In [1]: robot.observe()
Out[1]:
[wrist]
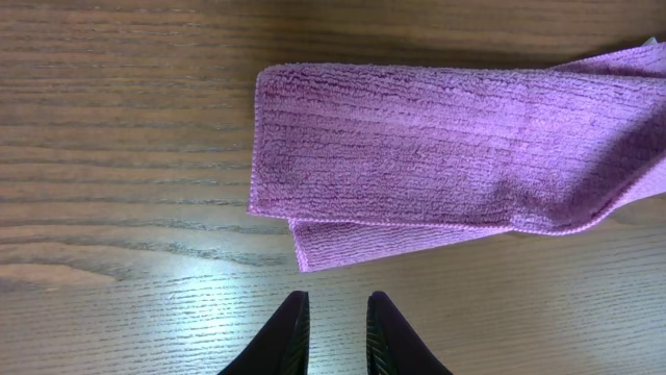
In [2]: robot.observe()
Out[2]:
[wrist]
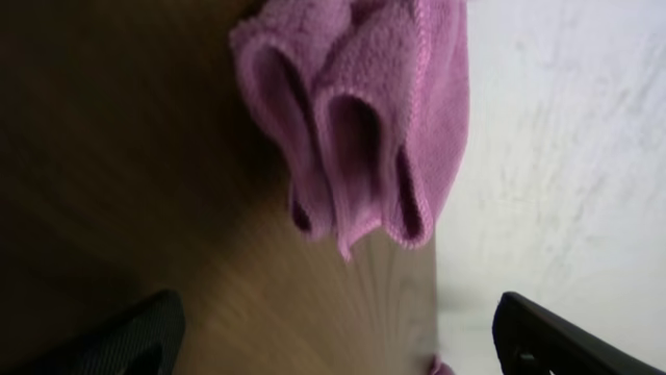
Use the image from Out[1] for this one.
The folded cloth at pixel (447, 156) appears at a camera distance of one hundred eighty-eight millimetres.
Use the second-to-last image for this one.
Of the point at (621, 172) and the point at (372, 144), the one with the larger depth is the point at (621, 172).
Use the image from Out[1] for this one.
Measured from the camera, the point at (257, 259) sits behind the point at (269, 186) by thirty-four millimetres.
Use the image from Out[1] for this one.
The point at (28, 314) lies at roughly one hundred eighty-three millimetres from the camera.
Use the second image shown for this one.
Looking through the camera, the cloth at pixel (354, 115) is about one hundred ten millimetres away.
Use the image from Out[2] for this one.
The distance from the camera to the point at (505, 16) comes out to two hundred twenty-two millimetres.
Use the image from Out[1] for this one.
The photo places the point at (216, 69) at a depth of one hundred eighty-one millimetres.
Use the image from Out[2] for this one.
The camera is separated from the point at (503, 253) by four hundred thirty-two millimetres.
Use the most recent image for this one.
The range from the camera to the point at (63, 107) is seventy-five millimetres.
